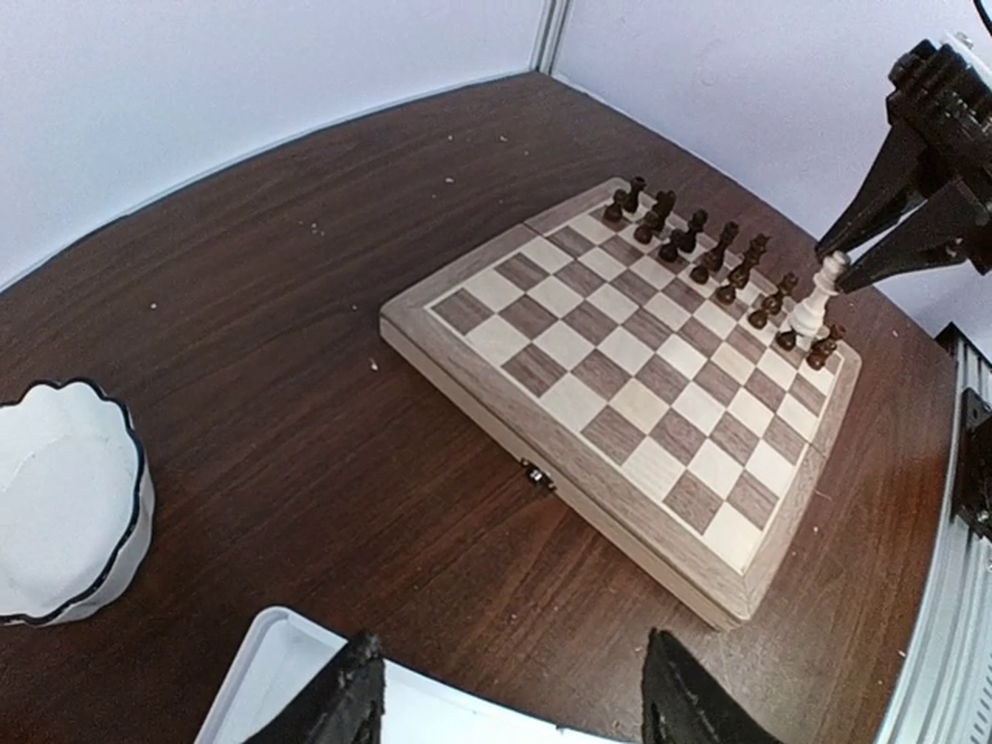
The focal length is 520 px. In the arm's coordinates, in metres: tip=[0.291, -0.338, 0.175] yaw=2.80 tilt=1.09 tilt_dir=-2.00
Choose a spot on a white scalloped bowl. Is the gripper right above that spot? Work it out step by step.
White scalloped bowl: pixel (78, 495)
Where the gripper would land: (462, 696)
Error right in the image ≈ -0.228 m
Error up in the image ≈ 0.071 m
Image right, in the arm's axes = (cos(yaw), sin(yaw)) = (cos(2.80), sin(2.80)) = (-0.942, 0.335)
Image up, in the arm's axes = (-sin(yaw), cos(yaw)) = (-0.335, -0.942)
Move = error right · image right + error up · image up = -0.228 · (-0.942, 0.335) + 0.071 · (-0.335, -0.942) = (0.191, -0.143) m
Goal = tip + move = (0.291, -0.338) + (0.191, -0.143) = (0.482, -0.481) m
Distance to move = √(0.191² + (-0.143)²) = 0.239 m
Lined up (within 0.02 m)? 0.239 ≥ 0.02, so no
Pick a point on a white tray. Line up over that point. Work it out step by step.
White tray: pixel (284, 650)
Where the gripper would land: (462, 696)
Error right in the image ≈ -0.082 m
Error up in the image ≈ 0.013 m
Image right, in the arm's axes = (cos(yaw), sin(yaw)) = (cos(2.80), sin(2.80)) = (-0.942, 0.335)
Image up, in the arm's axes = (-sin(yaw), cos(yaw)) = (-0.335, -0.942)
Move = error right · image right + error up · image up = -0.082 · (-0.942, 0.335) + 0.013 · (-0.335, -0.942) = (0.073, -0.040) m
Goal = tip + move = (0.291, -0.338) + (0.073, -0.040) = (0.364, -0.378) m
Distance to move = √(0.073² + (-0.040)²) = 0.083 m
Lined up before moving (within 0.02 m)? 0.083 ≥ 0.02, so no
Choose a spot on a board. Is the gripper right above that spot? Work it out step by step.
Board: pixel (673, 425)
Where the gripper would land: (462, 696)
Error right in the image ≈ 0.122 m
Error up in the image ≈ 0.157 m
Image right, in the arm's axes = (cos(yaw), sin(yaw)) = (cos(2.80), sin(2.80)) = (-0.942, 0.335)
Image up, in the arm's axes = (-sin(yaw), cos(yaw)) = (-0.335, -0.942)
Move = error right · image right + error up · image up = 0.122 · (-0.942, 0.335) + 0.157 · (-0.335, -0.942) = (-0.168, -0.107) m
Goal = tip + move = (0.291, -0.338) + (-0.168, -0.107) = (0.123, -0.445) m
Distance to move = √((-0.168)² + (-0.107)²) = 0.199 m
Lined up (within 0.02 m)? 0.199 ≥ 0.02, so no
